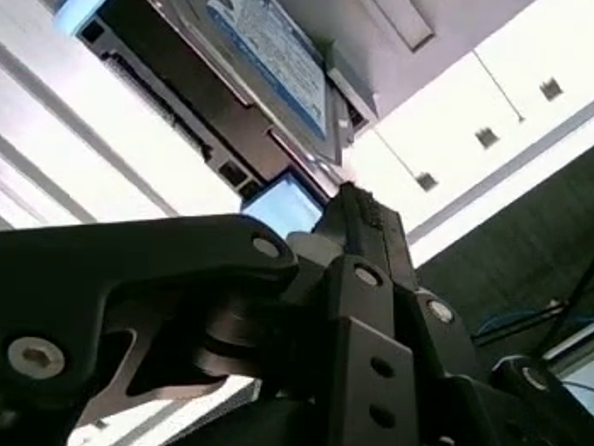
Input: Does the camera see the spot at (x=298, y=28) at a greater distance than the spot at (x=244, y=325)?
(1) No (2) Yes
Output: (2) Yes
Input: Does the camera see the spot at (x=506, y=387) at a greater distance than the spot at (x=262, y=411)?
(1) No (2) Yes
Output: (2) Yes
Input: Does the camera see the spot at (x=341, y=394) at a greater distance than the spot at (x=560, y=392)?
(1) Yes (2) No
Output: (2) No
